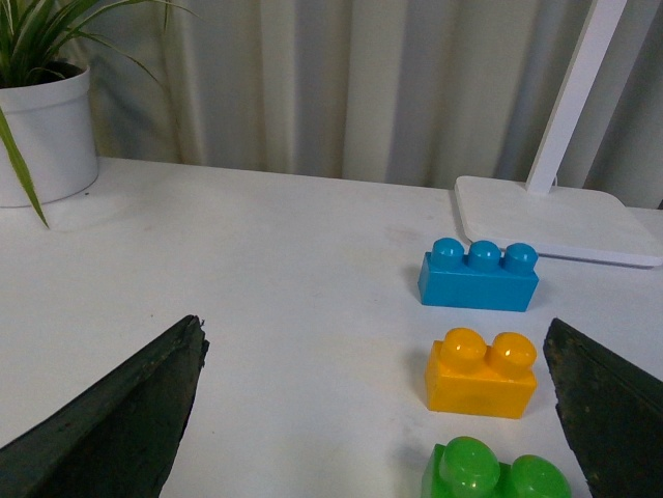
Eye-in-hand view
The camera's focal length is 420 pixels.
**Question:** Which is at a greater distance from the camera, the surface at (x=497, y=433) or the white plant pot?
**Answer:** The white plant pot

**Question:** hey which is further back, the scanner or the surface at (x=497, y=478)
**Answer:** Scanner not found

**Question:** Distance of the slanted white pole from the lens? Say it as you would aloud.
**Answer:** Forty-eight centimetres

